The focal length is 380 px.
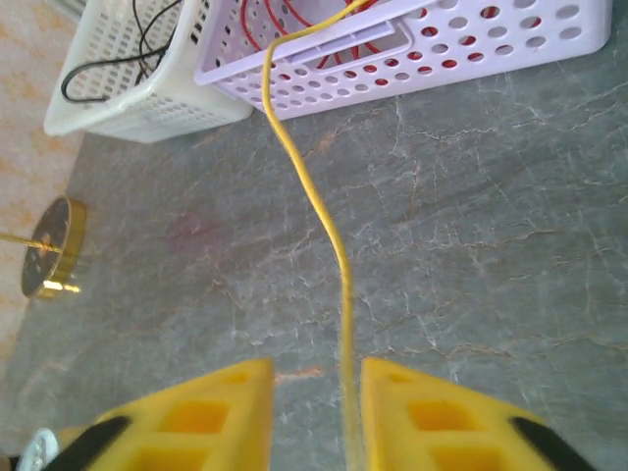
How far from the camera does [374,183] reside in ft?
0.845

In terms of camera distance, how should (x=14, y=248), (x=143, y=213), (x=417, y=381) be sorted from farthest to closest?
(x=14, y=248) > (x=143, y=213) > (x=417, y=381)

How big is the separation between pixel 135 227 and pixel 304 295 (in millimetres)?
274

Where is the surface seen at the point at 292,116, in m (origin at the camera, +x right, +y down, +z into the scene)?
(-0.021, -0.097, 0.319)

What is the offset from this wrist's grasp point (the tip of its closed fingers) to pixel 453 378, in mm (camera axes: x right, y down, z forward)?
(68, 39, 100)

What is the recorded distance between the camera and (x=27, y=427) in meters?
0.466

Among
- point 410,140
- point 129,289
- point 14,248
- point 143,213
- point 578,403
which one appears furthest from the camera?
point 14,248

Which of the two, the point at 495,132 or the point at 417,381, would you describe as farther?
the point at 495,132

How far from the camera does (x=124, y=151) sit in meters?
0.527

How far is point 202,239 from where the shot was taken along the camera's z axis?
0.357 meters

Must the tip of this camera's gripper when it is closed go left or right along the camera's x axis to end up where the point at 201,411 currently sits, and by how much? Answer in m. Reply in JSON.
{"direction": "left", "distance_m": 0.022}

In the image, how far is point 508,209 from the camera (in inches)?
7.91

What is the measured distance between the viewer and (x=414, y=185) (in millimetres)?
239

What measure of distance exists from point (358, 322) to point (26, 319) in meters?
0.574

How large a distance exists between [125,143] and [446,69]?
1.522 ft

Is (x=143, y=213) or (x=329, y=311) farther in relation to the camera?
(x=143, y=213)

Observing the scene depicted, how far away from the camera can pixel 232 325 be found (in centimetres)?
30.1

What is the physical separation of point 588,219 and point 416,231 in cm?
8.5

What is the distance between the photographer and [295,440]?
0.238 metres

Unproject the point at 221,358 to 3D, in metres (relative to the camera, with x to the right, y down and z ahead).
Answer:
(-0.075, 0.098, 0.298)

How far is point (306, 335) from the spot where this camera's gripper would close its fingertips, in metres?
0.166

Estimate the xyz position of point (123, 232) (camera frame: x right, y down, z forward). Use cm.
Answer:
(-23.5, 0.0, 46.1)

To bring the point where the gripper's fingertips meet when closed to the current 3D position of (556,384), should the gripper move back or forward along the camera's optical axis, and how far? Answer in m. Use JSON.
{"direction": "forward", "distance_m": 0.074}

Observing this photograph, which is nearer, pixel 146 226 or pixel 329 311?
pixel 329 311

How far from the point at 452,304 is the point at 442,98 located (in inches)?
5.15

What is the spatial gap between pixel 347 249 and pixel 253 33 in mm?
197

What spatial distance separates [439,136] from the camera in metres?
0.238
